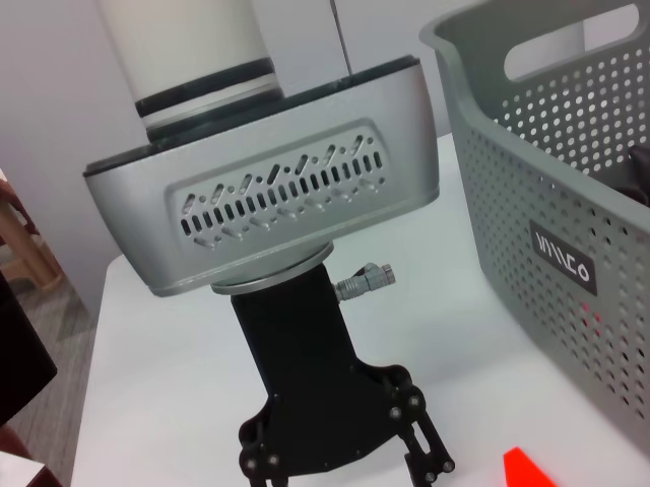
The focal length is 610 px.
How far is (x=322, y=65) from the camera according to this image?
0.69 meters

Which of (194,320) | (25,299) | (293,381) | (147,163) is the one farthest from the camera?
(25,299)

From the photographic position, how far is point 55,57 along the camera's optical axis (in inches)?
24.50

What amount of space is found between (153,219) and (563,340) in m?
0.25

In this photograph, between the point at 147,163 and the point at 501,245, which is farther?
the point at 501,245

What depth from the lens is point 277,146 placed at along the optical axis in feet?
0.69

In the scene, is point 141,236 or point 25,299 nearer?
point 141,236

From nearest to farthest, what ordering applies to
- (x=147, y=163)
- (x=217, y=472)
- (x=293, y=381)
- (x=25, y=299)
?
(x=147, y=163)
(x=293, y=381)
(x=217, y=472)
(x=25, y=299)

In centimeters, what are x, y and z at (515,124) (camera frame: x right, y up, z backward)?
(13.8, 9.2, -46.3)

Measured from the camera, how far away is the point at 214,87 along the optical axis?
0.704 ft

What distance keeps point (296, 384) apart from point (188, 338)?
27.4 cm

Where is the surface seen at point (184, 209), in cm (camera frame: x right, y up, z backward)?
(-5.1, 1.3, -21.3)

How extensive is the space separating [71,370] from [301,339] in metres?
1.83

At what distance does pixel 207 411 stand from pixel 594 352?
0.26 meters

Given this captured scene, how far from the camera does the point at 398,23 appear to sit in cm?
68.4

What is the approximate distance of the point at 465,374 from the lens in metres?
0.40

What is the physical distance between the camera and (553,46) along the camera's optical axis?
0.74 meters

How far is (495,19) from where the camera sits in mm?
422

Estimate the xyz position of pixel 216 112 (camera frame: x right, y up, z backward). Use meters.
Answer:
(-0.040, 0.047, -0.216)

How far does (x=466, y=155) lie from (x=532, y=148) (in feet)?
0.32

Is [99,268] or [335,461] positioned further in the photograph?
[99,268]

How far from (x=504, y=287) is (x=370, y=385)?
0.18 m

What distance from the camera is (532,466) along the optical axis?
1.038 feet
